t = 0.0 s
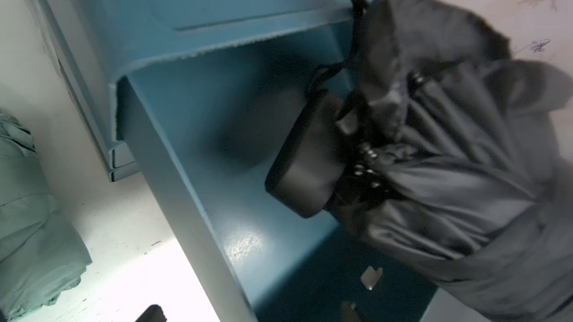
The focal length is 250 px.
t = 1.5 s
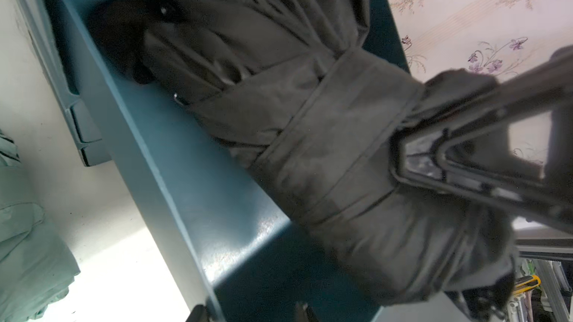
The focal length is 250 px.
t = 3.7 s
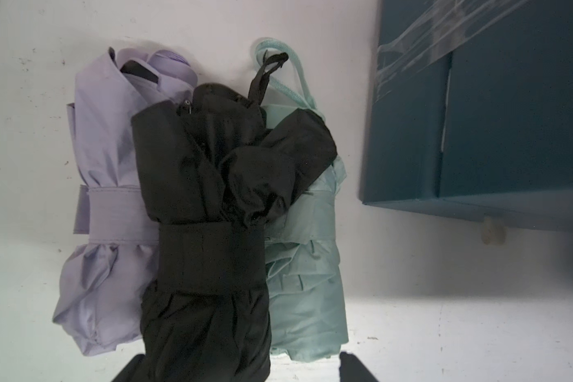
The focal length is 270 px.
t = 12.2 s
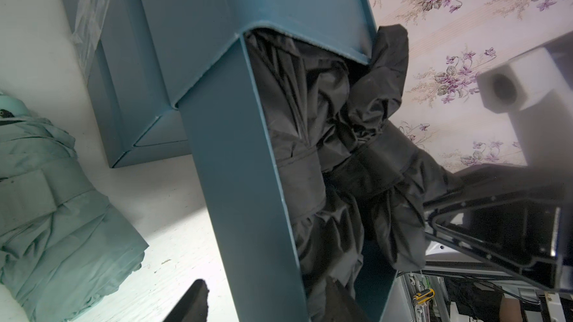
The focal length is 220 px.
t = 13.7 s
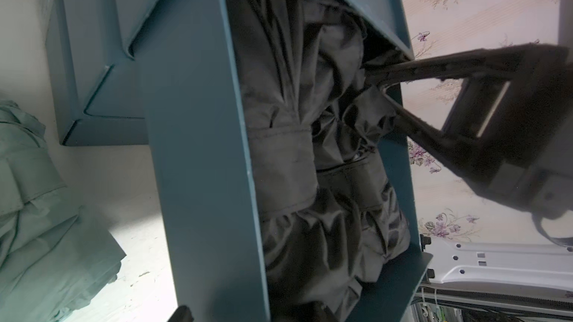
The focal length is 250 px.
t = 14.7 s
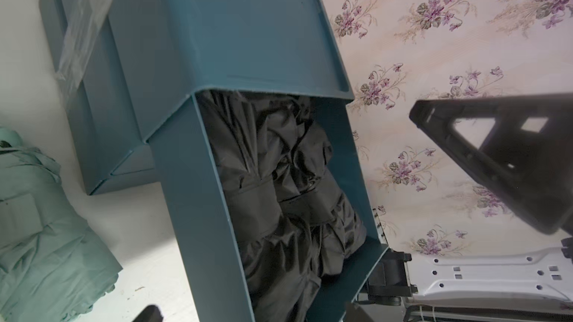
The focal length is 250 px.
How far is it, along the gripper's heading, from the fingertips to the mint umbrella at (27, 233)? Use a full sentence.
In the gripper's forward direction, the gap from the tips to the mint umbrella at (27, 233) measures 89 millimeters.
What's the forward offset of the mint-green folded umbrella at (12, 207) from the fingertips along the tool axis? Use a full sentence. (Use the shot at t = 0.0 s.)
The along-axis distance from the fingertips to the mint-green folded umbrella at (12, 207) works out to 86 millimeters.
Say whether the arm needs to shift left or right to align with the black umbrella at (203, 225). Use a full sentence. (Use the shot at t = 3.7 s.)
With respect to the fingers, the black umbrella at (203, 225) is located on the left.
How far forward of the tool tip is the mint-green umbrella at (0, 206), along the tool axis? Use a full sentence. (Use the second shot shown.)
The approach-axis offset between the TCP and the mint-green umbrella at (0, 206) is 84 millimeters.
